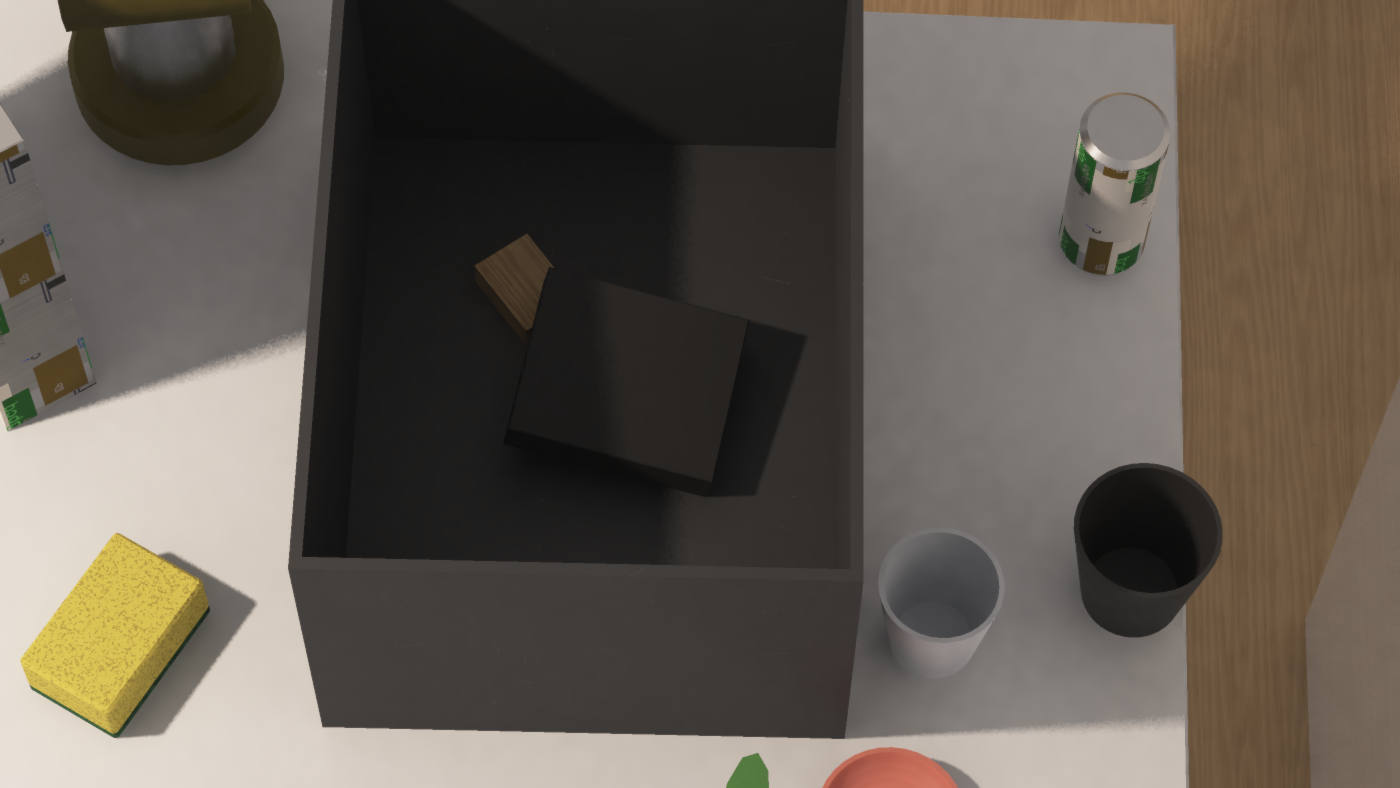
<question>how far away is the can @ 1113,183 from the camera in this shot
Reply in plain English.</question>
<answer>In camera coordinates, the can @ 1113,183 has a depth of 2.15 metres.</answer>
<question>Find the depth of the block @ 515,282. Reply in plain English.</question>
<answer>The z-distance from the camera to the block @ 515,282 is 2.22 metres.</answer>
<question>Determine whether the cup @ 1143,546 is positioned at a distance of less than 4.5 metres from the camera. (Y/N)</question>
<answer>Y</answer>
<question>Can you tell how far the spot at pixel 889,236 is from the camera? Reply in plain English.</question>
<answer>From the lens, the spot at pixel 889,236 is about 2.26 metres away.</answer>
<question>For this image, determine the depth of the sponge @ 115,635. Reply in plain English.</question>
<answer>Measured from the camera, the sponge @ 115,635 is 2.09 metres away.</answer>
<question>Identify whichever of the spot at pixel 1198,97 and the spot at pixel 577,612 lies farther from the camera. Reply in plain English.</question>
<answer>Ranking the spot at pixel 1198,97 and the spot at pixel 577,612 by depth, the farther comes out as the spot at pixel 1198,97.</answer>
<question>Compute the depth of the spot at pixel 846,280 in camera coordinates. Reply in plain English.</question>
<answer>The depth of the spot at pixel 846,280 is 2.06 metres.</answer>
